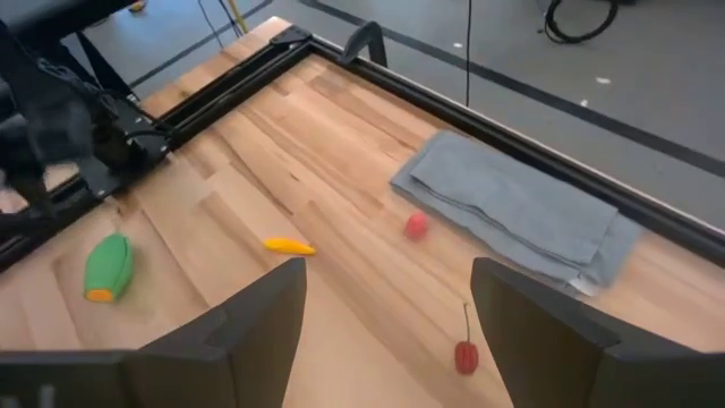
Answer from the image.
What distance separates the cherry @ (465,357) from the camera?
[1] 67.9cm
[2] 33.8cm

[2]

For this image, determine the depth of the point at (551,47).
[1] 98.2cm
[2] 53.1cm
[3] 181.6cm

[3]

Can you measure the point at (691,341) to the cherry @ (465,357)?
[1] 19.5cm
[2] 8.8cm
[3] 13.1cm
[4] 28.9cm

[1]

Compute the depth of the point at (27,283) in camera coordinates.
[1] 28.3cm
[2] 49.5cm

[2]

Distance of the point at (691,341) from the lens?
[1] 31.8cm
[2] 19.9cm

[1]

Please compute the straight-line distance between the point at (383,152) and the point at (628,313).
[1] 32.4cm
[2] 62.8cm

[1]

I want to know how far the point at (27,283) is from the point at (551,47).
[1] 212.8cm
[2] 114.5cm
[3] 61.6cm

[1]

what is distance of the point at (628,313) to the camera
[1] 57.9cm
[2] 19.9cm
[3] 33.9cm

[3]

